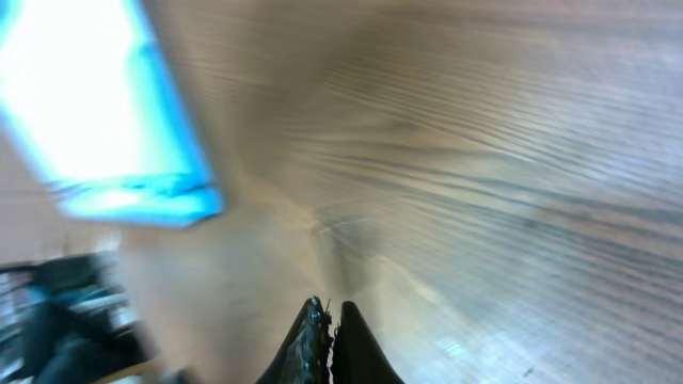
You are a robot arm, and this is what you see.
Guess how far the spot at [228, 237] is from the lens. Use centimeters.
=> about 46.4 centimeters
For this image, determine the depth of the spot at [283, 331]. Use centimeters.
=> about 39.6 centimeters
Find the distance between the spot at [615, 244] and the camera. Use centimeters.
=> about 20.0 centimeters
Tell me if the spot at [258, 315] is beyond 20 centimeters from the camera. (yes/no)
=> yes
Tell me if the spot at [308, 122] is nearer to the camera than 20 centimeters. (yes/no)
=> no
